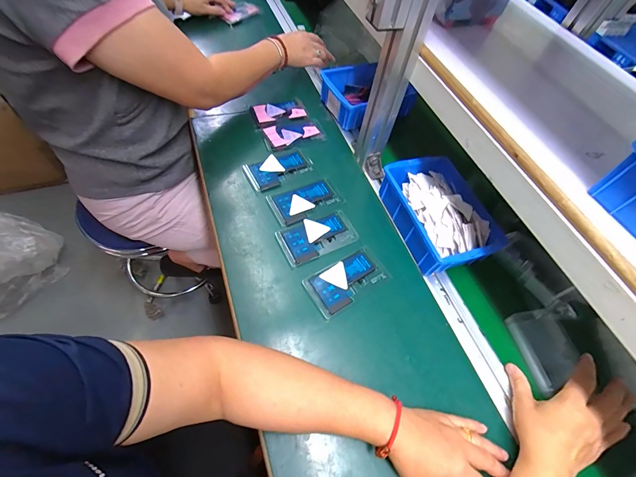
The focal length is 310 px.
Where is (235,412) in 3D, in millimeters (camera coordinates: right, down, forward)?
(-89, 190, 341)

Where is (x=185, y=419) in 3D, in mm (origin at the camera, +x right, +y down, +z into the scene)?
(-136, 186, 322)

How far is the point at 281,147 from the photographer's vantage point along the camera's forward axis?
0.618 metres

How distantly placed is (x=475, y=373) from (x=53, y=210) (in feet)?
5.170

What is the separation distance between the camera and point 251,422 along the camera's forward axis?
0.345 m

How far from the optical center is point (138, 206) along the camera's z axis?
66.9 cm

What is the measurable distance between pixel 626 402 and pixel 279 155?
623mm

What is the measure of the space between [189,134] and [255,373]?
0.524 m

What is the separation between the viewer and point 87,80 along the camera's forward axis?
46.7 cm

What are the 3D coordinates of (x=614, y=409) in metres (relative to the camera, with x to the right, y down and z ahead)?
(0.354, 0.205, 0.374)

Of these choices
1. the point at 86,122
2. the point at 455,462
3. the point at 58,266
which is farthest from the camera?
the point at 58,266

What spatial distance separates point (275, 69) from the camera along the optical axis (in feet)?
2.213

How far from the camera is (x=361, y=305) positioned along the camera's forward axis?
0.463m

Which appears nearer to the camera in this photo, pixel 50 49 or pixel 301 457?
pixel 301 457

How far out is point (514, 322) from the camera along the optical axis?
0.470 m

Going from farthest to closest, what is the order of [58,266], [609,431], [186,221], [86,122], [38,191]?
1. [38,191]
2. [58,266]
3. [186,221]
4. [86,122]
5. [609,431]

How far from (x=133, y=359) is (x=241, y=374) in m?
0.113

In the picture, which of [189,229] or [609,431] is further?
[189,229]

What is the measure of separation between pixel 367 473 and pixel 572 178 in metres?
0.409

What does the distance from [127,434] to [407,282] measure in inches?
15.45

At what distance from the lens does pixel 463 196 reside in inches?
21.00

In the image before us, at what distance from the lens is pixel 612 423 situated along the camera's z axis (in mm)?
371

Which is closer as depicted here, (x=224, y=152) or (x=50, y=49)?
(x=50, y=49)
